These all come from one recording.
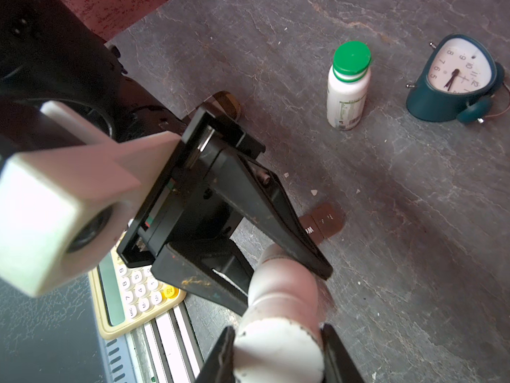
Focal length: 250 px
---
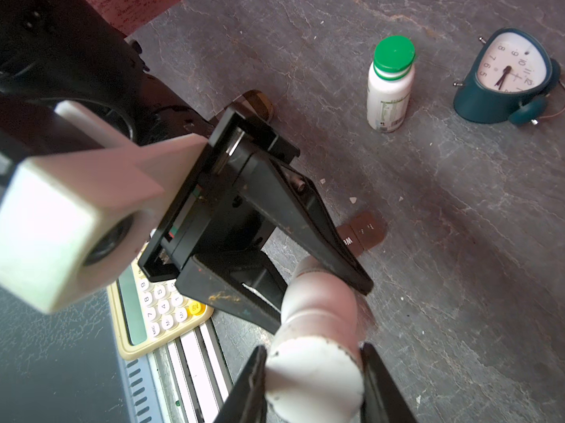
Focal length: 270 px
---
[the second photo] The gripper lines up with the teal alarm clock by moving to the right.
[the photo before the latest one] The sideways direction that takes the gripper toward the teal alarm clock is right.
